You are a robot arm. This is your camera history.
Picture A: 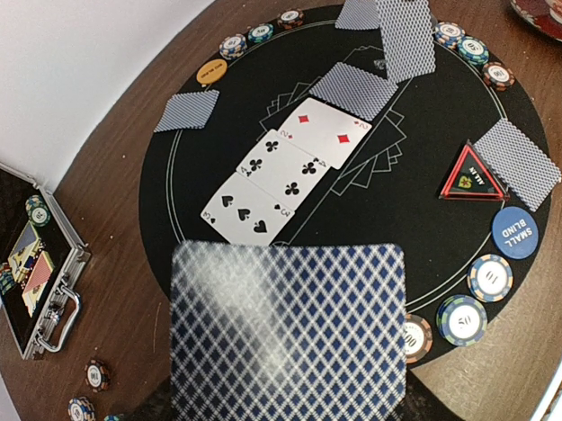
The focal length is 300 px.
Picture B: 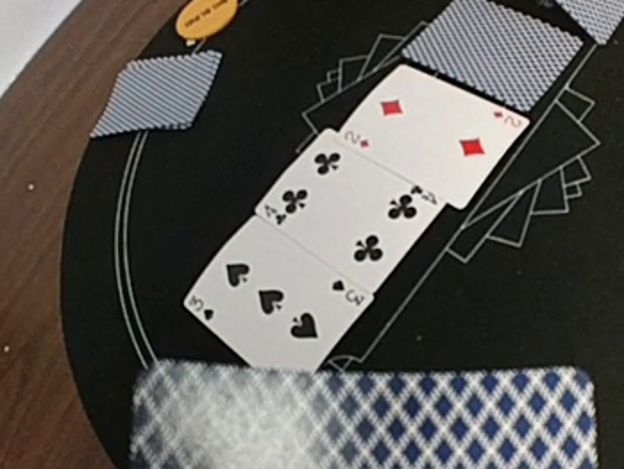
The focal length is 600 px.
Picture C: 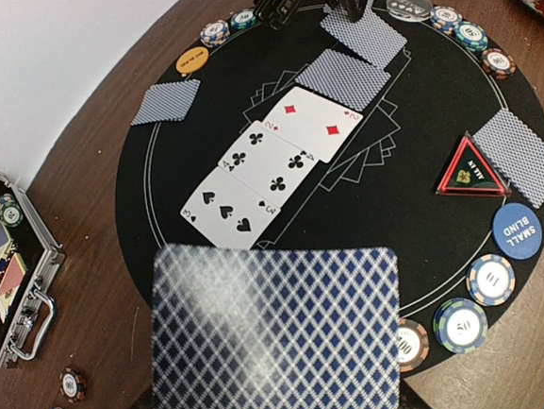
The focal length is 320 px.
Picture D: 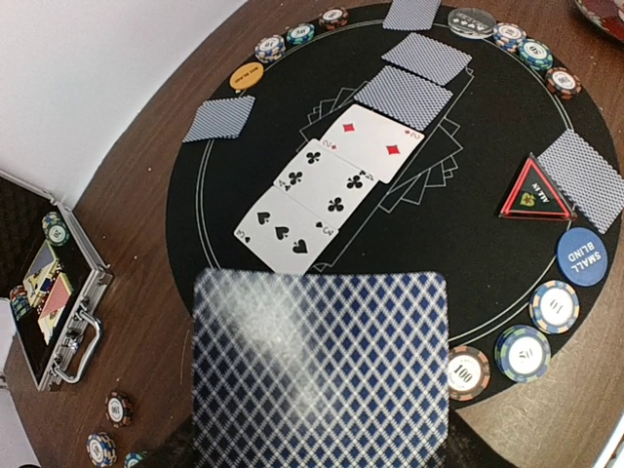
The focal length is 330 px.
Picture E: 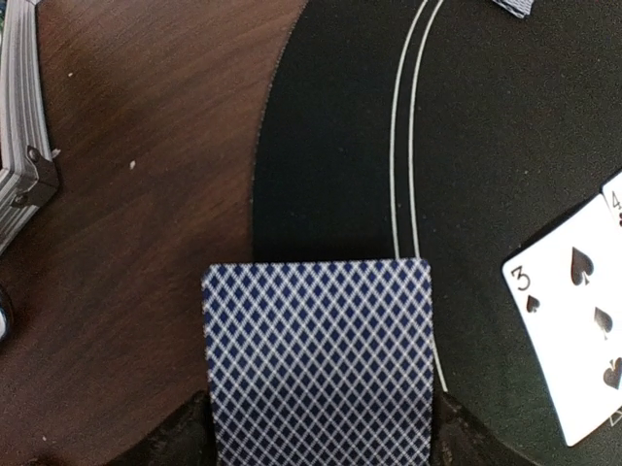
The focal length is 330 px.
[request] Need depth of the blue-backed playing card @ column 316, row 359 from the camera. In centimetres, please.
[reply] The camera is 8.2 cm from the blue-backed playing card @ column 316, row 359.
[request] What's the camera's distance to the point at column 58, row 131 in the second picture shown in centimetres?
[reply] Close to 43.0 cm.
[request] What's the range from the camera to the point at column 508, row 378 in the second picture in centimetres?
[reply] Close to 7.3 cm.
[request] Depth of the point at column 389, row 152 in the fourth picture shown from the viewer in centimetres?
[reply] 28.4 cm, roughly.
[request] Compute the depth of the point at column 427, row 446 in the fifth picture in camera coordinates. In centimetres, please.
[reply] I'd estimate 7.8 cm.
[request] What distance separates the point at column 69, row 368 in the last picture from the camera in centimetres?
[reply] Somewhere near 10.7 cm.
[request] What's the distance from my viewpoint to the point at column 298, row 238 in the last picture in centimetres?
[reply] It's 10.4 cm away.
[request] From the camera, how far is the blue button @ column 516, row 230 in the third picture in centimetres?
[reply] It's about 20.6 cm away.
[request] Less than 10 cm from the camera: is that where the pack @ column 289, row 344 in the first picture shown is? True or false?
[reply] true
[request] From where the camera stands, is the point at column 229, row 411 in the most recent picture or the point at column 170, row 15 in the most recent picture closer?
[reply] Should be the point at column 229, row 411 in the most recent picture.
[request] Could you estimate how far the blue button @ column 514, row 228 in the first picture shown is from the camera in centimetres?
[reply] Around 21.1 cm.
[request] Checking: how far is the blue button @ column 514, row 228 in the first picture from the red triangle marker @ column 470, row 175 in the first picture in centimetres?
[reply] Looks like 6.4 cm.
